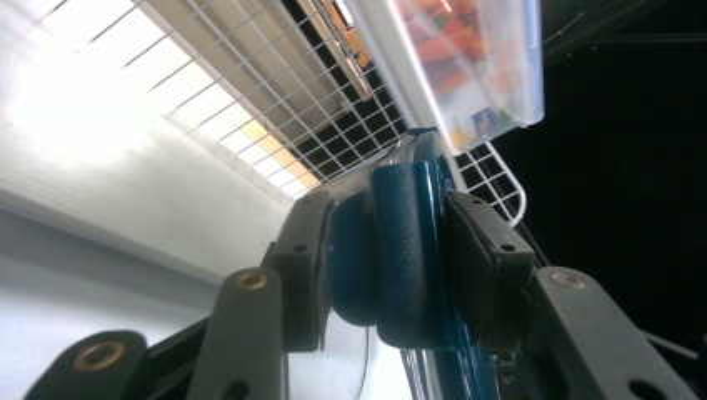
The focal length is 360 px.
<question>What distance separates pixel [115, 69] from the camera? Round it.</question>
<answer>The depth is 0.27m.</answer>
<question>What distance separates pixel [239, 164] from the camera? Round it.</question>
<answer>The depth is 0.37m.</answer>
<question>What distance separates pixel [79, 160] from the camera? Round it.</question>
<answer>The depth is 0.21m.</answer>
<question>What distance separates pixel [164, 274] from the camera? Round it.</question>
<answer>The depth is 0.24m.</answer>
